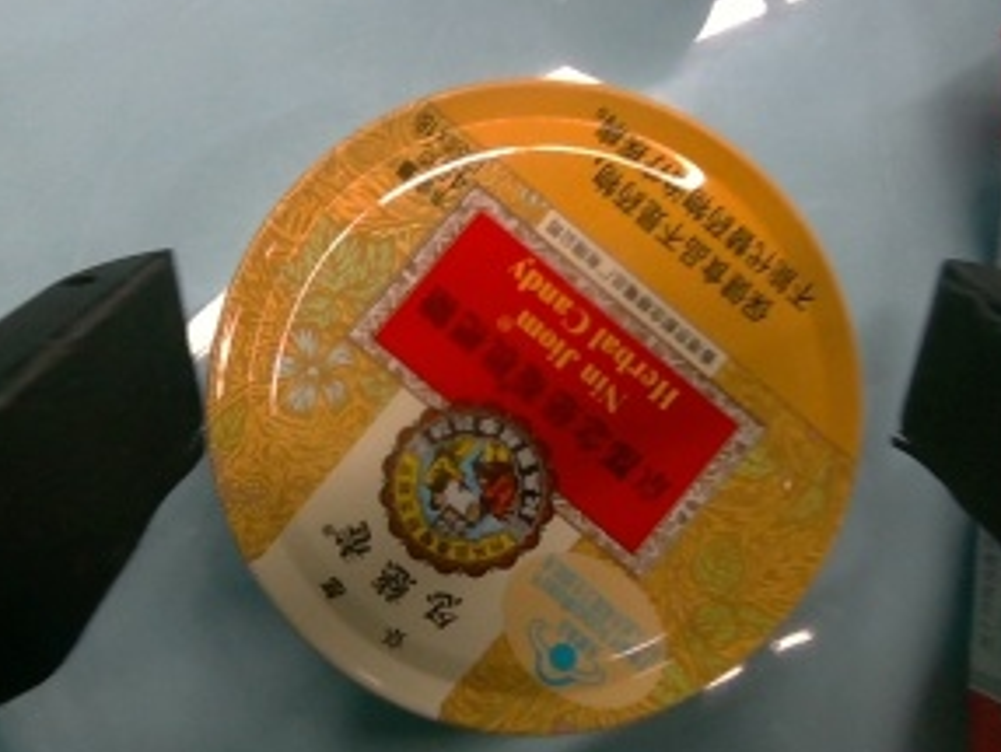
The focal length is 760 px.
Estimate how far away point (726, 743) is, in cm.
10.2
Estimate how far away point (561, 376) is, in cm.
7.8
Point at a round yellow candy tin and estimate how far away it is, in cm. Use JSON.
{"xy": [533, 389], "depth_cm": 7.7}
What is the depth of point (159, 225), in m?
0.10
